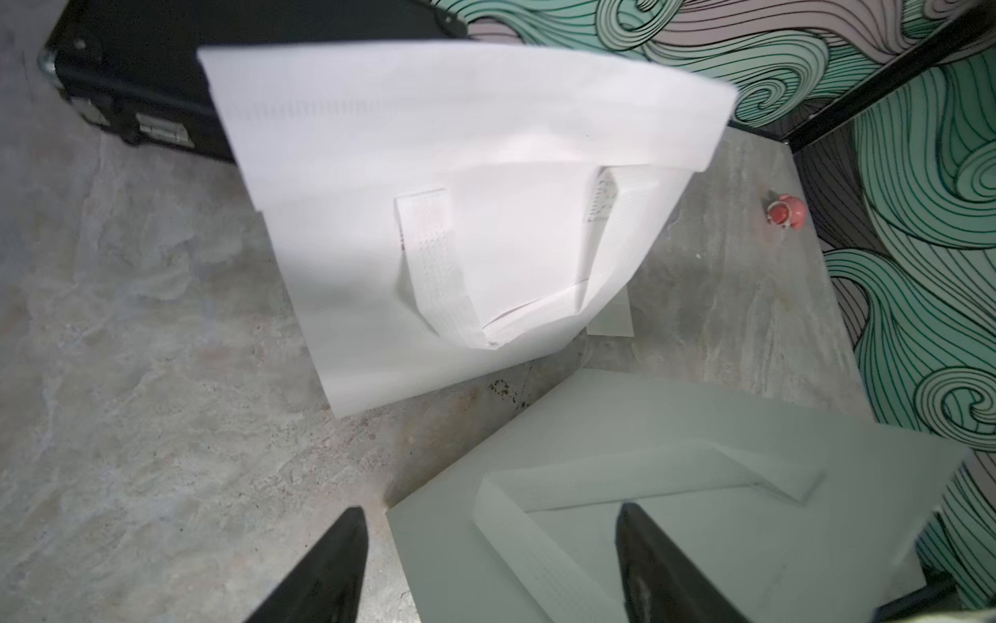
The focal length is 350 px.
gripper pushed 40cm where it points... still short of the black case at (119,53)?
no
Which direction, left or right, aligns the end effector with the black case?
Should be left.
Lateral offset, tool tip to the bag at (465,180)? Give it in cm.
Should be 1.2cm left.
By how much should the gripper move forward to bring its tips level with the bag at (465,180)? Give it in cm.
10.2cm more.
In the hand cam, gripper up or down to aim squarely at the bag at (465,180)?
It has to go up to point at the bag at (465,180).
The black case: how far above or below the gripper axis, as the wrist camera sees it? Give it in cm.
Offset is 13.5cm up.
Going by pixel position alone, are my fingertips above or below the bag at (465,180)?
In the photo, the fingertips are below the bag at (465,180).
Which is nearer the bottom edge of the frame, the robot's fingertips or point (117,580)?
Point (117,580) is nearer the bottom of the frame than the robot's fingertips.
